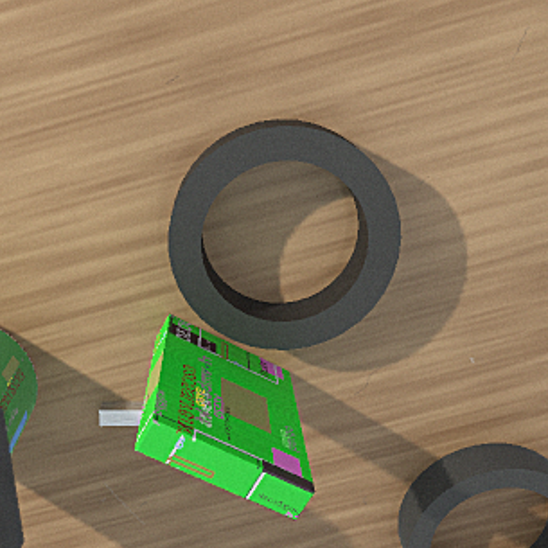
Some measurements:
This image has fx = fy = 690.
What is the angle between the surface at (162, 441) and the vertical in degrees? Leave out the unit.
90
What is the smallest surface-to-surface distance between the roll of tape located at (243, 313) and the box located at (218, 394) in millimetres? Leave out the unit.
11
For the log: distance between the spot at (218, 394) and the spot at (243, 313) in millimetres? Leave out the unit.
44
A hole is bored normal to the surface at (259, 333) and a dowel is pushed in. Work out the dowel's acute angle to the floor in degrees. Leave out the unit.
90
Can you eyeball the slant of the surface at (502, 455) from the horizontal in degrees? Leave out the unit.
90
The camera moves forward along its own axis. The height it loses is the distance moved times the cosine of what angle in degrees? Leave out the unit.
20
